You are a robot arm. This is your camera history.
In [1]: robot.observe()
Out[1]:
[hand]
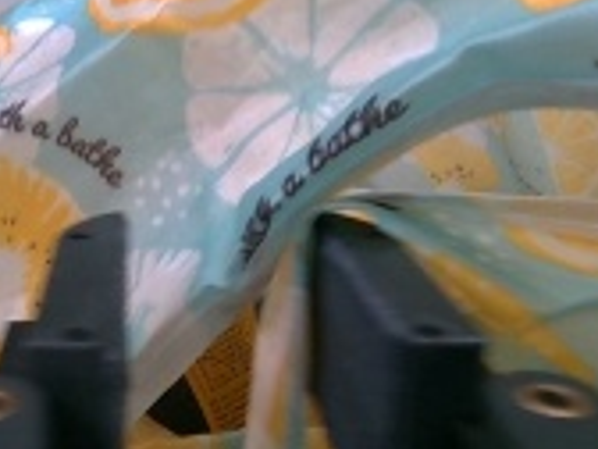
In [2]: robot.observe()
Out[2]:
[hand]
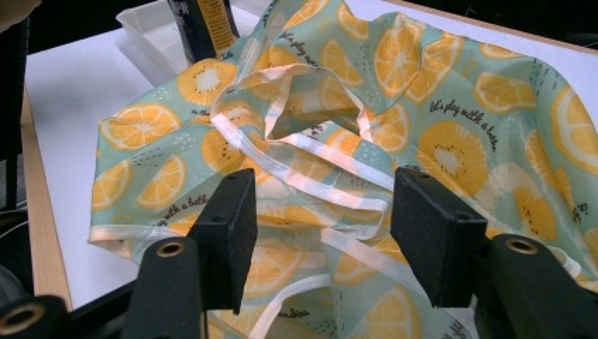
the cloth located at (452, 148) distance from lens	166mm.
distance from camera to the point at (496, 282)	61mm.
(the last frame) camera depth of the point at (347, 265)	114mm.
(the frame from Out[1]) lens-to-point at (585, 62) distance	99mm.
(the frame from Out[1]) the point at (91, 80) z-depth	147mm.
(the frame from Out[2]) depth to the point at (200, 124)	206mm.
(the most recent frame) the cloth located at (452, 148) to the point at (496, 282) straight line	119mm.
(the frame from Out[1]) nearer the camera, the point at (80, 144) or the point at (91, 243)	The point at (91, 243).
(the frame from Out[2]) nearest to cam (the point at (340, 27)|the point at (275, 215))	The point at (275, 215).
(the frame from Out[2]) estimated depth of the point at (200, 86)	232mm.
